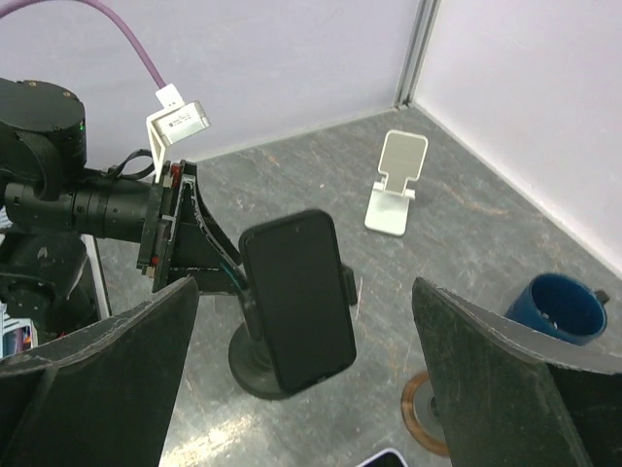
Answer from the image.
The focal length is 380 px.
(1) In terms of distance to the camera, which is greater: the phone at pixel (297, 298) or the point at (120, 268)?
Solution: The point at (120, 268) is further.
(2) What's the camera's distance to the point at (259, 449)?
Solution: 40.4 cm.
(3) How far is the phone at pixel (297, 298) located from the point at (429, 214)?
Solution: Close to 42.0 cm.
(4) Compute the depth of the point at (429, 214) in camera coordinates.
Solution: Approximately 64.8 cm.
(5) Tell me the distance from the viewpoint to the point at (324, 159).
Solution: About 72.8 cm from the camera.
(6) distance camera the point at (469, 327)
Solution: It's about 9.7 cm away.
